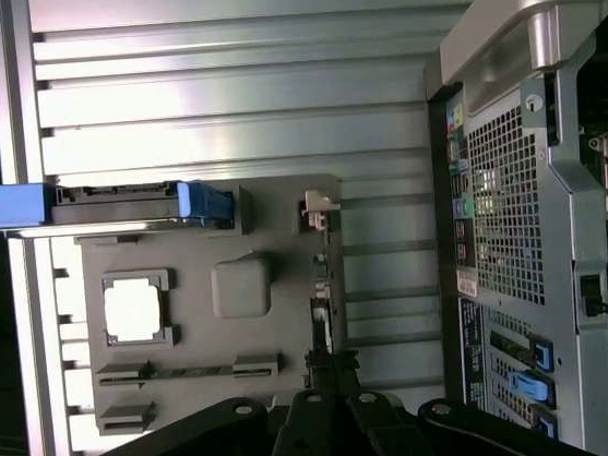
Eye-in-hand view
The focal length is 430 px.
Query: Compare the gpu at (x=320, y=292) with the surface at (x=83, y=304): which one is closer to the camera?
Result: gpu at (x=320, y=292)
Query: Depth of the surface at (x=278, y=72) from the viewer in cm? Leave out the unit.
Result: 36.5
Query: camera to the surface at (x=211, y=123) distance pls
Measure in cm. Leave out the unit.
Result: 36.6
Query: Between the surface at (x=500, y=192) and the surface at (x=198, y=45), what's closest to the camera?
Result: surface at (x=500, y=192)
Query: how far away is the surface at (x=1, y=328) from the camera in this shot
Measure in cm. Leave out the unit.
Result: 121.3
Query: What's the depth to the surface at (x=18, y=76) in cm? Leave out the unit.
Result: 36.9
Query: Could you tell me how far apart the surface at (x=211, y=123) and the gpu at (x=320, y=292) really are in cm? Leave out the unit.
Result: 17.5
